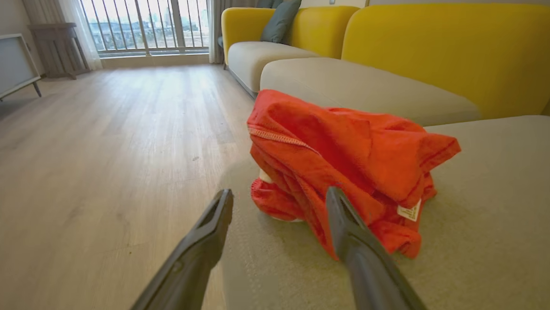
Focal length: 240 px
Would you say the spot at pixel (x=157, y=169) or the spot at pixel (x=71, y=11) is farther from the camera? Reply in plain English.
It would be the spot at pixel (x=71, y=11).
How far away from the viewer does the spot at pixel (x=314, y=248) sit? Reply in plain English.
I'd estimate 0.26 m.
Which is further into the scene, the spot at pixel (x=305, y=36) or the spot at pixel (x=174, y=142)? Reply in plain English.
I think the spot at pixel (x=305, y=36).
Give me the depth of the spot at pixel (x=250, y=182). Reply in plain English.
It's about 0.38 m away.
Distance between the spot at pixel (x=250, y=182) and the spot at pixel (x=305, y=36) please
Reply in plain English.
~1.97 m
